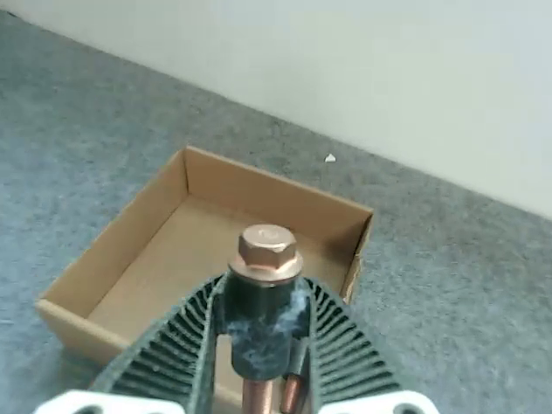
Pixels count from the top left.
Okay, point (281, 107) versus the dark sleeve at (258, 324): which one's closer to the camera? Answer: dark sleeve at (258, 324)
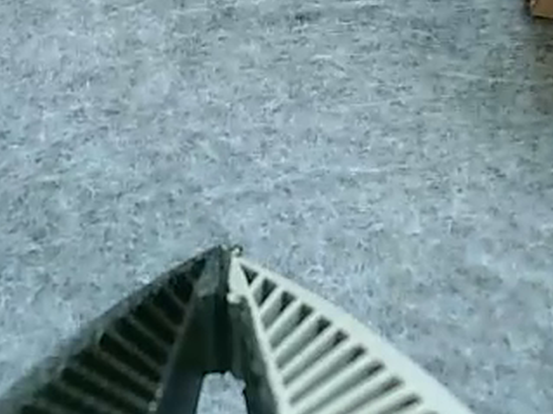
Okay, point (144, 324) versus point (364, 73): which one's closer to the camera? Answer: point (144, 324)
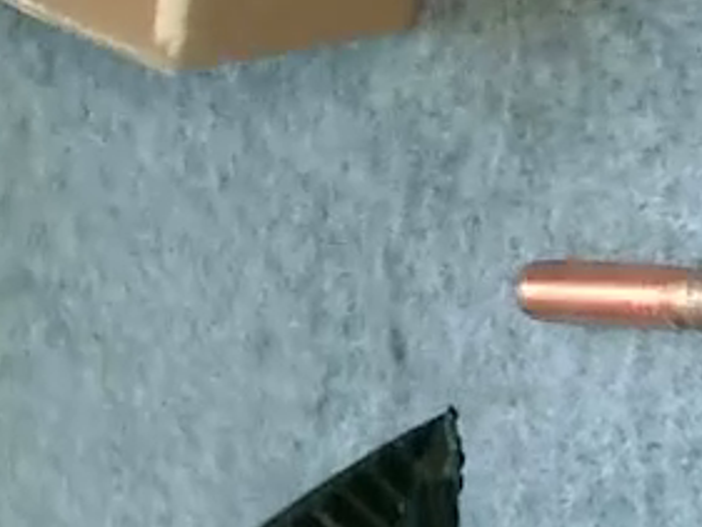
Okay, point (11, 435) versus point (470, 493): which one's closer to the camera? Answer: point (470, 493)
